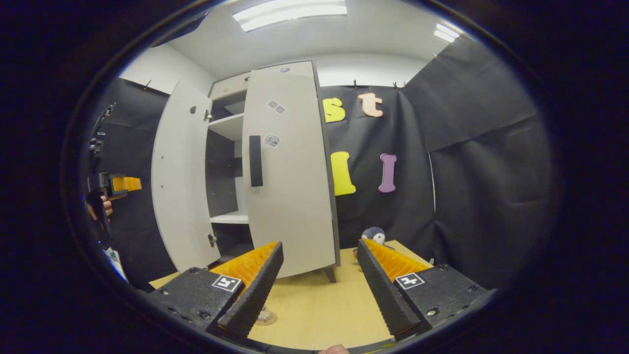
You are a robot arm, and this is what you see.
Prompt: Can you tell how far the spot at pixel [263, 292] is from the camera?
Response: 3.0 inches.

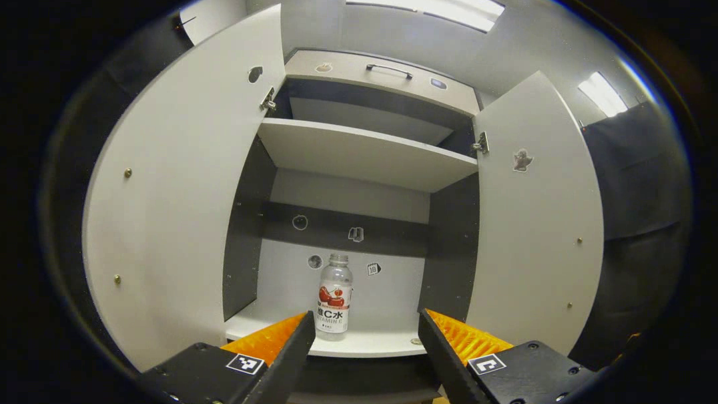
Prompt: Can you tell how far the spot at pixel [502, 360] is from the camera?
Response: 2.0 inches.

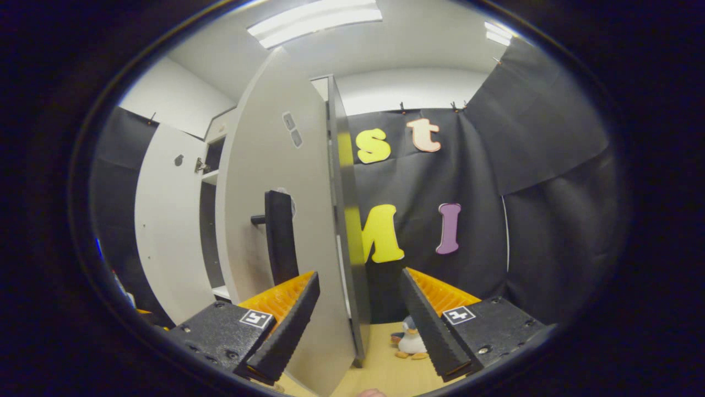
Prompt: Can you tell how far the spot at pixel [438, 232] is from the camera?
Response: 31.1 inches.

